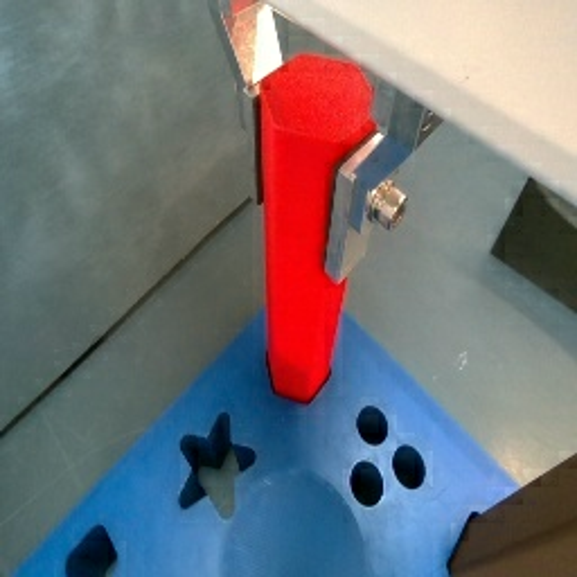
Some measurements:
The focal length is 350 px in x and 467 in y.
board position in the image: (294, 442)
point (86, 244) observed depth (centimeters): 29.0
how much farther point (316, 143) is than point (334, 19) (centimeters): 5.2
